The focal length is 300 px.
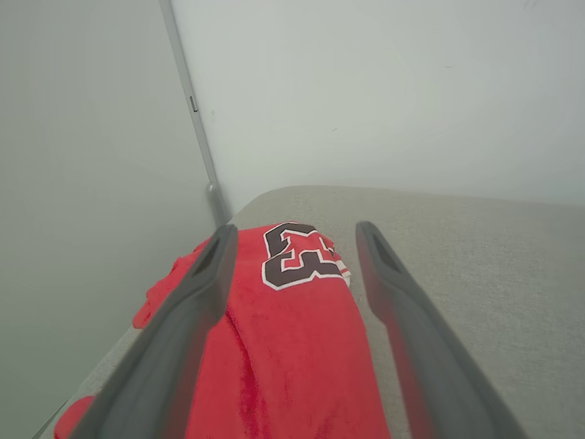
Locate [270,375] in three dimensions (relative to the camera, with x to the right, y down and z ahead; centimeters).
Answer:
(-1.5, 10.6, 20.5)

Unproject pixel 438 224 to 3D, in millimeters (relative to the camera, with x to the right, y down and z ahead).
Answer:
(184, 6, 366)

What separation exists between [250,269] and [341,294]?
88 millimetres

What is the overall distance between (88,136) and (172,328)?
1.873 feet

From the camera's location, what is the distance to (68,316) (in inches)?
20.68

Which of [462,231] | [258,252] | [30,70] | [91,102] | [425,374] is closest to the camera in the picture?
[425,374]

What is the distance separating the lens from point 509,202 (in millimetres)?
395

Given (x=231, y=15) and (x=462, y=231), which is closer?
(x=462, y=231)

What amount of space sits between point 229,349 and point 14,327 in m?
0.443

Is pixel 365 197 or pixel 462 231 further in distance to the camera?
pixel 365 197

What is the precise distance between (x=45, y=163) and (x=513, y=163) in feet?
2.616

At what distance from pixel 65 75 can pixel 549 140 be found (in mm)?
814

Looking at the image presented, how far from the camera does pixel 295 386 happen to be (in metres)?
0.196

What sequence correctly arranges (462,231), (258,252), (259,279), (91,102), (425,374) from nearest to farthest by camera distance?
(425,374)
(259,279)
(258,252)
(462,231)
(91,102)

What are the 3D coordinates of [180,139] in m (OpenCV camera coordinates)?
(-0.257, -0.183, 0.691)

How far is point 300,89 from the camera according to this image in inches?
23.90

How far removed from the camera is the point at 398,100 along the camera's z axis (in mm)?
547

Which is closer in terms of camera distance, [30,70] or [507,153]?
[30,70]

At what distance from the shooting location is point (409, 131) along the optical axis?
570 mm

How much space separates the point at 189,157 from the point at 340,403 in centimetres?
66.2

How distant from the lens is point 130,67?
553mm

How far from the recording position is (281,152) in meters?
0.705

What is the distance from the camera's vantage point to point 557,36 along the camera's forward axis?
409 millimetres
